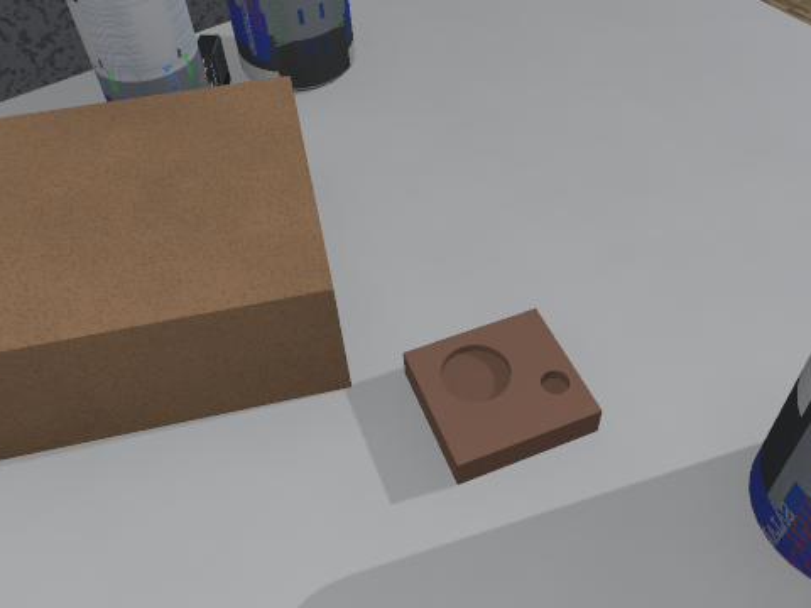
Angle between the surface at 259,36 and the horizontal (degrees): 90
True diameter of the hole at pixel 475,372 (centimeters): 3
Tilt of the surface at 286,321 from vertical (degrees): 0
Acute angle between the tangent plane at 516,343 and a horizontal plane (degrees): 0
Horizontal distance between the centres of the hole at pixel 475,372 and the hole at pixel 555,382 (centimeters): 3
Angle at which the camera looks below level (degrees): 49
